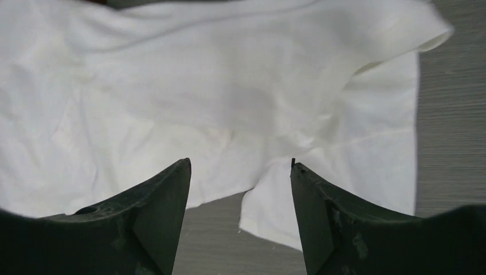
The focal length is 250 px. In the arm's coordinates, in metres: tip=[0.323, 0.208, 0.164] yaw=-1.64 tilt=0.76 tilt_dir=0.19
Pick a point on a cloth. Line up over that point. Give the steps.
Cloth: pixel (240, 85)
Spot straight below the gripper: (271, 133)
Error right in the picture ~ -0.038 m
Error up in the picture ~ 0.055 m
Picture right, in the arm's axes = (cos(yaw), sin(yaw)) = (cos(-1.64), sin(-1.64)) = (-0.069, -0.998)
Picture up, in the arm's axes = (-sin(yaw), cos(yaw)) = (0.998, -0.069)
Move = error right * picture right + error up * picture up = -0.038 * (-0.069, -0.998) + 0.055 * (0.998, -0.069) = (0.058, 0.034) m
Goal = tip + move = (0.323, 0.208) + (0.058, 0.034) = (0.381, 0.242) m
Length of the move = sqrt(0.058**2 + 0.034**2) = 0.067 m
Lined up before moving (within 0.02 m)? 0.067 >= 0.02, so no
